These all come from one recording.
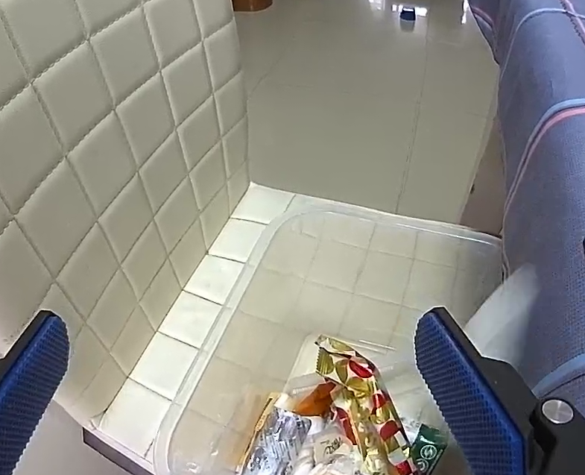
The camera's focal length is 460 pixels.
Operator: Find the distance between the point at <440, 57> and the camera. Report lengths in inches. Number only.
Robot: 69.5
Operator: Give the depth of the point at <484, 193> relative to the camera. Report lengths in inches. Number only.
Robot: 26.2
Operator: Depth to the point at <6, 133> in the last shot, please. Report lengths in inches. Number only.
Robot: 9.3
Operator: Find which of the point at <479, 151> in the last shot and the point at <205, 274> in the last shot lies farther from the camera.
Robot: point at <479, 151> in the last shot
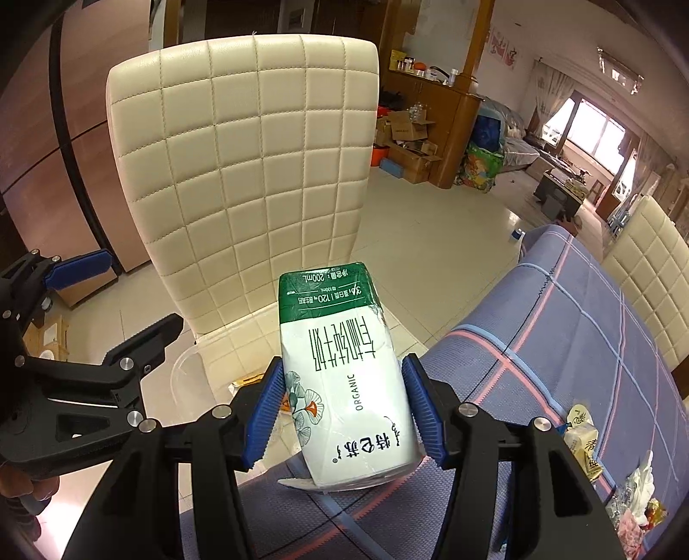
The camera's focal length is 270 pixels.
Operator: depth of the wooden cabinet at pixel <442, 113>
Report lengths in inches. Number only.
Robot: 63.0
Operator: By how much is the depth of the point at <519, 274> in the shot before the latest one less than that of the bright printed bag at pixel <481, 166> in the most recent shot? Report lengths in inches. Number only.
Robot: 68.1
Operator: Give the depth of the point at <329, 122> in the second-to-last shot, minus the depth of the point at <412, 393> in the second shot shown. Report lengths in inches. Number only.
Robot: 54.6
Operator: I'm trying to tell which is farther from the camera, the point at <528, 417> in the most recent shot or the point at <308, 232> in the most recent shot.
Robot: point at <308, 232> in the most recent shot
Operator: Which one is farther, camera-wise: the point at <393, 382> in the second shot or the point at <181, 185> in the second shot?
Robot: point at <181, 185> in the second shot
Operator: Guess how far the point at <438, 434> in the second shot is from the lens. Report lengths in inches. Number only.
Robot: 2.6
